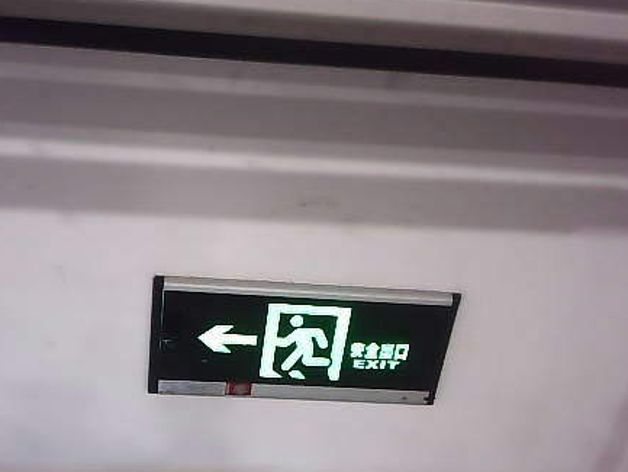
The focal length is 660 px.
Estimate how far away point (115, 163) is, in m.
0.711
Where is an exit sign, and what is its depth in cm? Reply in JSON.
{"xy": [226, 336], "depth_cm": 80.3}
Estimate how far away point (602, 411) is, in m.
0.896
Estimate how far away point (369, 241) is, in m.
0.767
